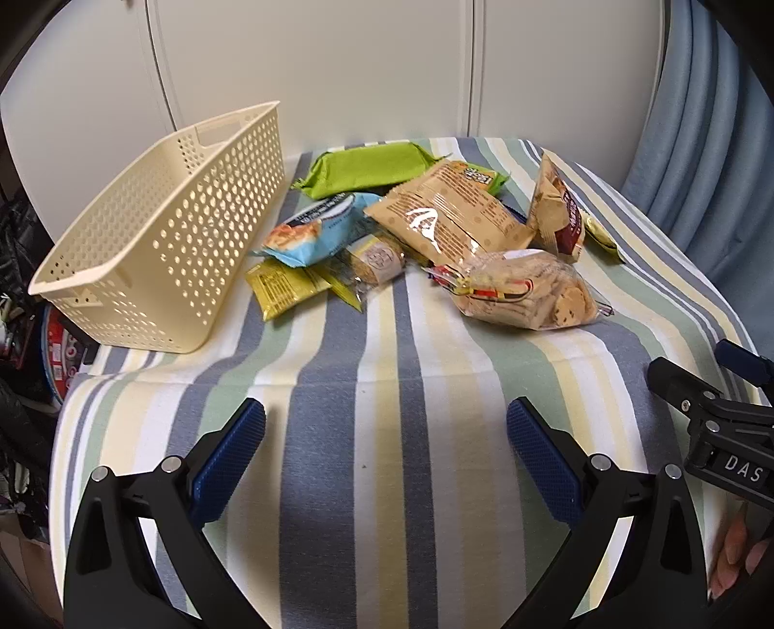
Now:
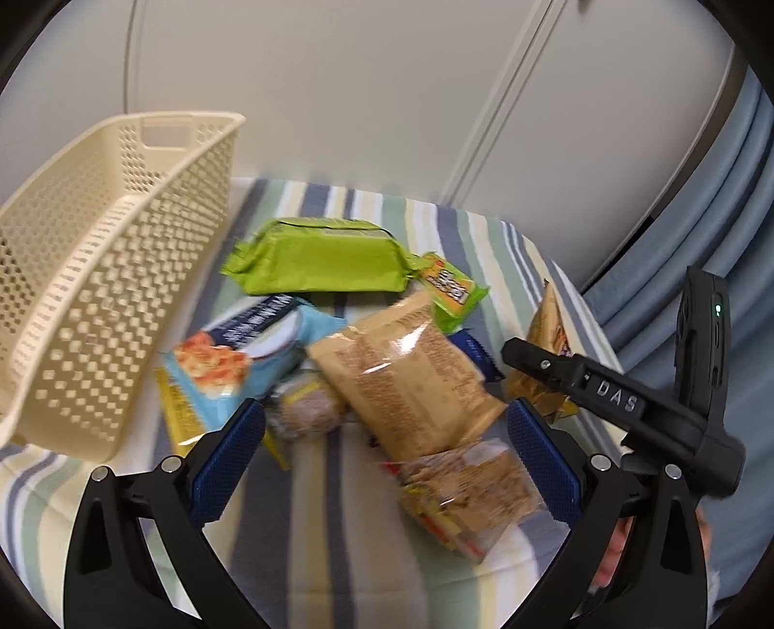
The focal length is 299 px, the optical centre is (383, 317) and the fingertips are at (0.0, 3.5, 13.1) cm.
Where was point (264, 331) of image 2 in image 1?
[329, 210]
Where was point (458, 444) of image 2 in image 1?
[497, 251]
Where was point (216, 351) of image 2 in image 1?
[294, 229]
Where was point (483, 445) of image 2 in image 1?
[520, 248]
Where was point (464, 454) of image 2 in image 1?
[503, 254]
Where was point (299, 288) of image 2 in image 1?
[352, 187]
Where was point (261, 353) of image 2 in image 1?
[328, 216]
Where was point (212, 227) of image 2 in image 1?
[275, 180]
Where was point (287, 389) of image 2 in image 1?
[354, 246]
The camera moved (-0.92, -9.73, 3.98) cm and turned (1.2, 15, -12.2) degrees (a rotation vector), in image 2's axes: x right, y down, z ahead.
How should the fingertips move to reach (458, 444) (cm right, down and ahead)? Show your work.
Same point in image 1: (497, 251)
Lens distortion: too large to triangulate
Depth by eye ≈ 15.2 cm
Right of the camera ≈ 4.2 cm
Down from the camera ≈ 7.1 cm
Offset = (right, down, depth) - fingertips = (4.2, 7.1, 15.2) - (0.0, 3.5, 13.1) = (4.2, 3.6, 2.1) cm
Between the fingers? no
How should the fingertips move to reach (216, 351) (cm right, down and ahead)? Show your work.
Same point in image 1: (294, 229)
Lens distortion: too large to triangulate
Depth by eye ≈ 14.4 cm
Right of the camera ≈ -9.1 cm
Down from the camera ≈ 1.8 cm
Offset = (right, down, depth) - fingertips = (-9.1, 1.8, 14.4) - (0.0, 3.5, 13.1) = (-9.1, -1.7, 1.3) cm
Between the fingers? no
